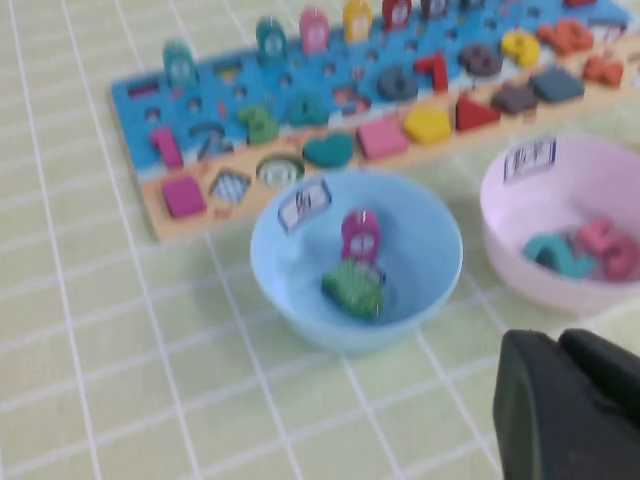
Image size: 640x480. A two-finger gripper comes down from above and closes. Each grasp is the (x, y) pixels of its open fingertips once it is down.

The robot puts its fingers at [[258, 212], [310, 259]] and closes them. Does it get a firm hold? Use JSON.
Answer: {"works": true}

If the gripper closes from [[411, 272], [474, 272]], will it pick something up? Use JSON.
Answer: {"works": true}

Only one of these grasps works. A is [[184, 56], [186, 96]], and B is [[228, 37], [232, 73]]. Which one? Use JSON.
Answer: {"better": "A", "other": "misses"}

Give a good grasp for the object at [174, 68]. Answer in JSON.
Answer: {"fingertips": [[163, 93], [205, 59]]}

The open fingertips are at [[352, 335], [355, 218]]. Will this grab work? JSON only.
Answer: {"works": true}

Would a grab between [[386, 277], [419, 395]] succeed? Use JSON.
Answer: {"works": false, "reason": "slips"}

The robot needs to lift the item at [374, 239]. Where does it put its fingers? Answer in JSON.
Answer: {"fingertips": [[338, 223], [366, 333]]}

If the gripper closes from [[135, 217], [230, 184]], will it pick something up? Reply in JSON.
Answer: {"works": true}

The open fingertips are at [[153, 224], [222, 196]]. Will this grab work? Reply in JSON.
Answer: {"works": true}

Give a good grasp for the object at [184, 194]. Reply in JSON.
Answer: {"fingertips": [[151, 213], [217, 191]]}

